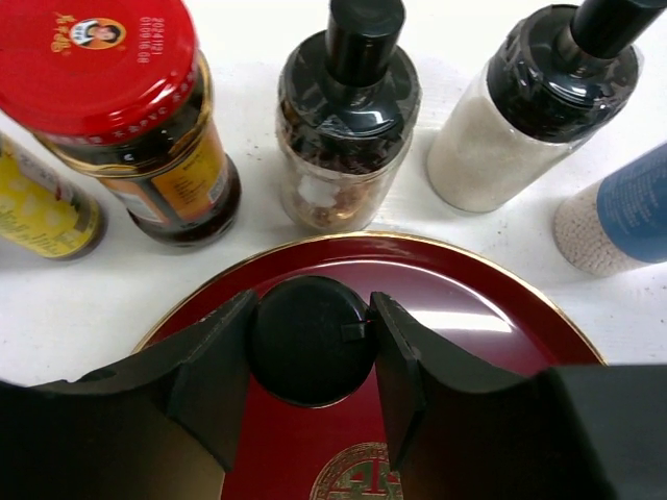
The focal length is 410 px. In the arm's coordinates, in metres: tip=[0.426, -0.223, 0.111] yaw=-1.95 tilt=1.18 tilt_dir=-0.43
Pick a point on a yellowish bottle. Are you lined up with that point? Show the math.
Yellowish bottle: at (49, 218)
Going straight down, the gripper lands at: (313, 301)
Offset right in the image ≈ -0.124 m
Offset up in the image ≈ 0.045 m
Image right, in the arm's axes = (cos(yaw), sin(yaw)) = (cos(-1.95), sin(-1.95)) = (-0.370, -0.929)
Image up, in the arm's axes = (-sin(yaw), cos(yaw)) = (0.929, -0.370)
Move = offset right × image right + offset up × image up = -0.124 × (-0.370, -0.929) + 0.045 × (0.929, -0.370) = (0.088, 0.099) m
New position = tip + move = (0.426, -0.223) + (0.088, 0.099) = (0.514, -0.124) m
Distance to move = √(0.088² + 0.099²) = 0.132 m
Lined up (within 0.02 m)? 0.132 ≥ 0.02, so no
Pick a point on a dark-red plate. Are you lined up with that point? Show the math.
Dark-red plate: at (299, 453)
Going straight down, the gripper lands at: (313, 301)
Offset right in the image ≈ 0.001 m
Offset up in the image ≈ -0.067 m
Image right, in the arm's axes = (cos(yaw), sin(yaw)) = (cos(-1.95), sin(-1.95)) = (-0.370, -0.929)
Image up, in the arm's axes = (-sin(yaw), cos(yaw)) = (0.929, -0.370)
Move = offset right × image right + offset up × image up = 0.001 × (-0.370, -0.929) + (-0.067) × (0.929, -0.370) = (-0.063, 0.024) m
New position = tip + move = (0.426, -0.223) + (-0.063, 0.024) = (0.363, -0.199) m
Distance to move = √((-0.063)² + 0.024²) = 0.067 m
Lined up (within 0.02 m)? 0.067 ≥ 0.02, so no
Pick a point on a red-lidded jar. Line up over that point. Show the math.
Red-lidded jar: at (107, 82)
Going straight down, the gripper lands at: (313, 301)
Offset right in the image ≈ -0.066 m
Offset up in the image ≈ 0.057 m
Image right, in the arm's axes = (cos(yaw), sin(yaw)) = (cos(-1.95), sin(-1.95)) = (-0.370, -0.929)
Image up, in the arm's axes = (-sin(yaw), cos(yaw)) = (0.929, -0.370)
Move = offset right × image right + offset up × image up = -0.066 × (-0.370, -0.929) + 0.057 × (0.929, -0.370) = (0.077, 0.040) m
New position = tip + move = (0.426, -0.223) + (0.077, 0.040) = (0.503, -0.183) m
Distance to move = √(0.077² + 0.040²) = 0.087 m
Lined up before moving (within 0.02 m)? 0.087 ≥ 0.02, so no
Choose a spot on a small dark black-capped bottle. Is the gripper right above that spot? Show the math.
Small dark black-capped bottle: at (561, 75)
Going straight down, the gripper lands at: (313, 301)
Offset right in the image ≈ 0.098 m
Offset up in the image ≈ 0.090 m
Image right, in the arm's axes = (cos(yaw), sin(yaw)) = (cos(-1.95), sin(-1.95)) = (-0.370, -0.929)
Image up, in the arm's axes = (-sin(yaw), cos(yaw)) = (0.929, -0.370)
Move = offset right × image right + offset up × image up = 0.098 × (-0.370, -0.929) + 0.090 × (0.929, -0.370) = (0.047, -0.124) m
New position = tip + move = (0.426, -0.223) + (0.047, -0.124) = (0.473, -0.347) m
Distance to move = √(0.047² + (-0.124)²) = 0.133 m
Lined up (within 0.02 m)? 0.133 ≥ 0.02, so no
